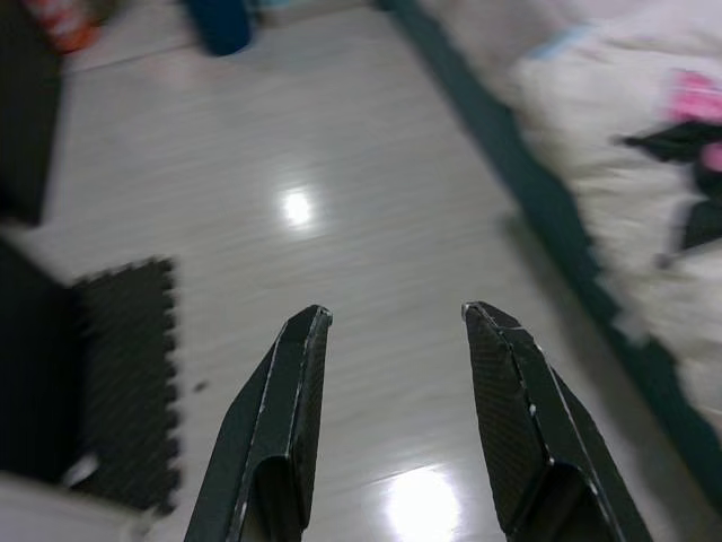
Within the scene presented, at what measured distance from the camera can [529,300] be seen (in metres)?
0.931

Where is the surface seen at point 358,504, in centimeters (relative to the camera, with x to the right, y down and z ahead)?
(-0.8, 38.5, 77.7)

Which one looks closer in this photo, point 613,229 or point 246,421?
point 246,421

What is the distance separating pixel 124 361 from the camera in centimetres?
97.3

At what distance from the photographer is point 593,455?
6.8 centimetres

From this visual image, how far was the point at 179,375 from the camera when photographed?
0.943 meters

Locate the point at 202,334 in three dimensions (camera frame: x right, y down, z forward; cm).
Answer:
(-34.0, 13.2, 99.0)

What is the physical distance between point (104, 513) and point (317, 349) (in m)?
0.815

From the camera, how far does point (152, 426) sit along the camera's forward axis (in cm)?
88.8

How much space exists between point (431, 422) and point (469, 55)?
781 mm

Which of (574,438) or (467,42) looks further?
(467,42)

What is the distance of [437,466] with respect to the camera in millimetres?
793

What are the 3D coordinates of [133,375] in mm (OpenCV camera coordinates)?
(-467, 210, 953)

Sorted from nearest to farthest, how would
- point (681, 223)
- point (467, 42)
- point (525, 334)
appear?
1. point (525, 334)
2. point (681, 223)
3. point (467, 42)

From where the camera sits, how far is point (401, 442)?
811 millimetres

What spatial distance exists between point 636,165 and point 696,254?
0.127 m

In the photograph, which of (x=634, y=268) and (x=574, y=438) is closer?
(x=574, y=438)

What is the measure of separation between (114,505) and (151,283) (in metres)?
0.472

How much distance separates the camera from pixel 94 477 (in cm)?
84.2

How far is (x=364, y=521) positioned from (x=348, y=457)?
10.3 centimetres

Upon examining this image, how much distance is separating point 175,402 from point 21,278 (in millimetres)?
353

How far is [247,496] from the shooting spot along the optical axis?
0.063 metres

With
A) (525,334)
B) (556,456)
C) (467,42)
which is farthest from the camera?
(467,42)
